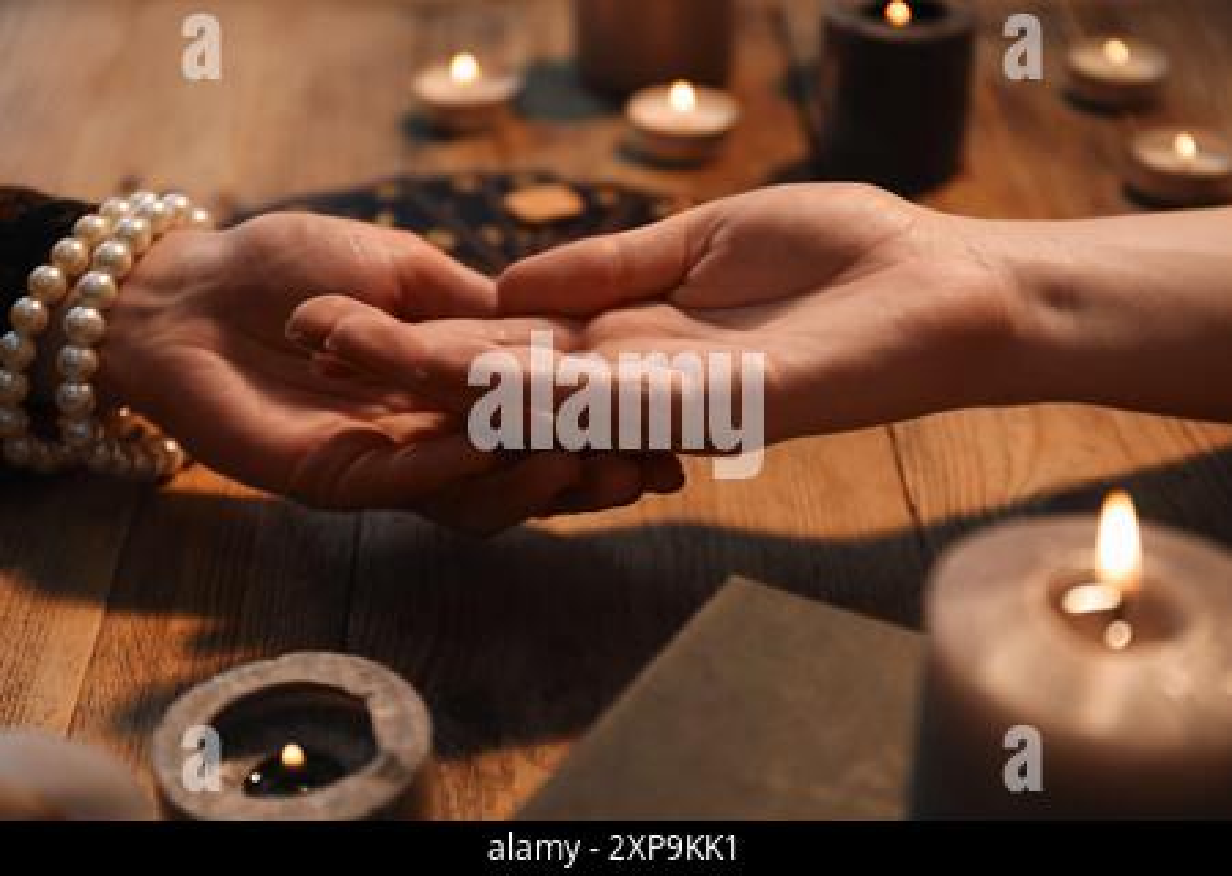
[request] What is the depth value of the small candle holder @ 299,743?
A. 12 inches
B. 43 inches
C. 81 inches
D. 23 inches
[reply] D
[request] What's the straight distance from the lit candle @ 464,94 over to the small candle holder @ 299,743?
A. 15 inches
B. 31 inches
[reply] A
